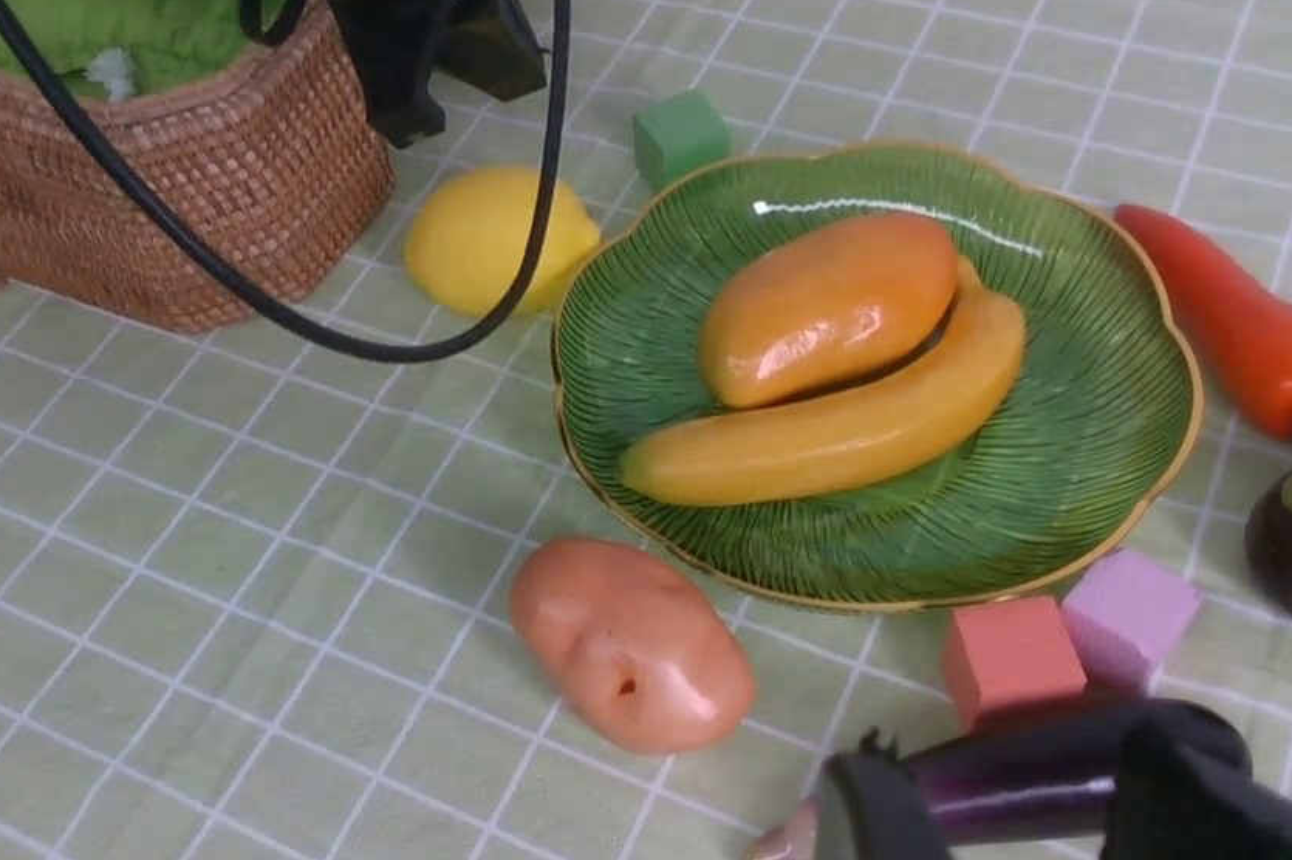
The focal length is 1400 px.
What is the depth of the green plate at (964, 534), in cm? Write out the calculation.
Real span ≈ 24.7 cm
Edges: (558, 405), (1188, 350)
Apparent span = √((1188 - 558)² + (405 - 350)²) = 632 px
Depth = focal length × real span / apparent span = 1400 × 24.7 / 632 = 54.7 cm
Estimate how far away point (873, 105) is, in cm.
71.6
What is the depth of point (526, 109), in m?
0.743
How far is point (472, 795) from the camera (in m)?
0.519
